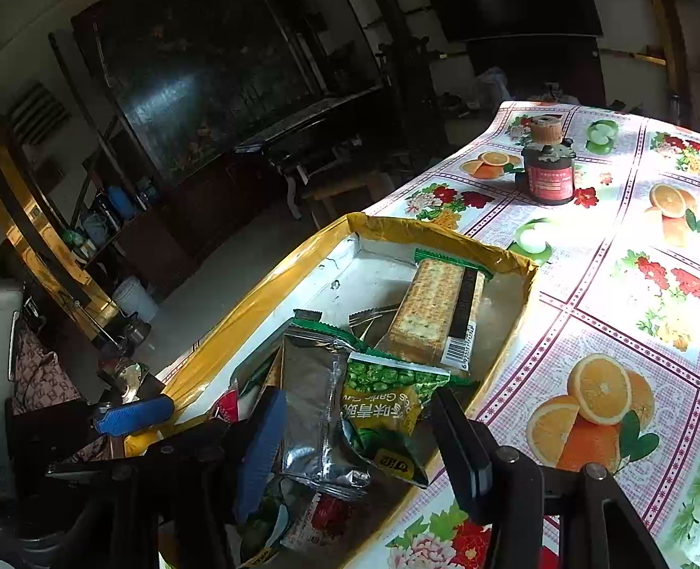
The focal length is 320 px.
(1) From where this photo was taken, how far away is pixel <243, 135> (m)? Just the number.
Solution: 2.63
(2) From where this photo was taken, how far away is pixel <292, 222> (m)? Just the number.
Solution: 2.38
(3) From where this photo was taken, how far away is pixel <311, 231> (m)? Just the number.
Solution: 2.14
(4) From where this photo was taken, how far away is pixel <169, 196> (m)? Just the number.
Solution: 2.33
